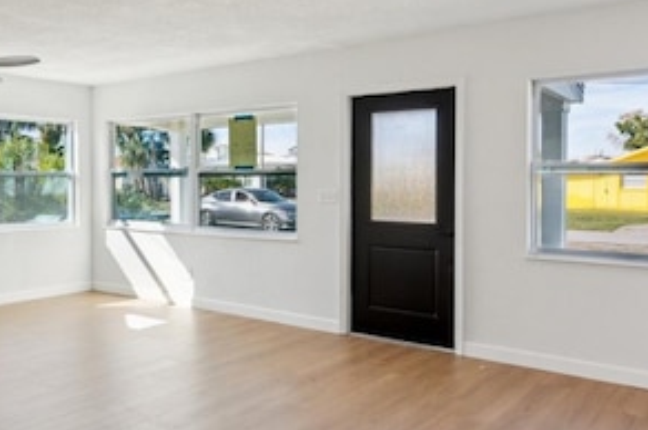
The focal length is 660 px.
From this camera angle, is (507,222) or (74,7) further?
(507,222)

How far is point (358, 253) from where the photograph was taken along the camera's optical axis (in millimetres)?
5830

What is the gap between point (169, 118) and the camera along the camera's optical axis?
688 cm

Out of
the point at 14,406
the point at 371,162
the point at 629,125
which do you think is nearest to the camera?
the point at 14,406

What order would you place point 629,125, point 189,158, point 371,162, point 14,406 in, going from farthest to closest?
point 189,158
point 371,162
point 629,125
point 14,406

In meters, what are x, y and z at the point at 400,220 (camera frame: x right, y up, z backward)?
(0.57, -0.03, -5.62)

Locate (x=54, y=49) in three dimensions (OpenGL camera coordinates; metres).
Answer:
(-2.30, 1.41, -5.26)

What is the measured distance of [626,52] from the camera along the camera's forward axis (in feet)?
15.2

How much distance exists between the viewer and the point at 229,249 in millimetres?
6497

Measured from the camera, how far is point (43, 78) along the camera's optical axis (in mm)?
6712

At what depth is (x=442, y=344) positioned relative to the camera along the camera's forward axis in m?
5.48

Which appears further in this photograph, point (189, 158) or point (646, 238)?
point (189, 158)

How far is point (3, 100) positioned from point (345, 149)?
3580 millimetres

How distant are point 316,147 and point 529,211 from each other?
1825 mm

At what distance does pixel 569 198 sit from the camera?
4995mm

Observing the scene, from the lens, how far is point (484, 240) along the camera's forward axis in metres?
5.20

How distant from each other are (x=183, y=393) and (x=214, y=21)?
8.27 ft

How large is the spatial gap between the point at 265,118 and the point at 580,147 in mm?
2692

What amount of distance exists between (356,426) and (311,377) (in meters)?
0.86

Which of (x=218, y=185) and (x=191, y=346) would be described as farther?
(x=218, y=185)

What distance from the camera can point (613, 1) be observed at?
181 inches

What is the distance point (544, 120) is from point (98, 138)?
15.6 feet

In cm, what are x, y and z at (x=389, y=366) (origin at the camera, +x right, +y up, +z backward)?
(41, -105, -493)
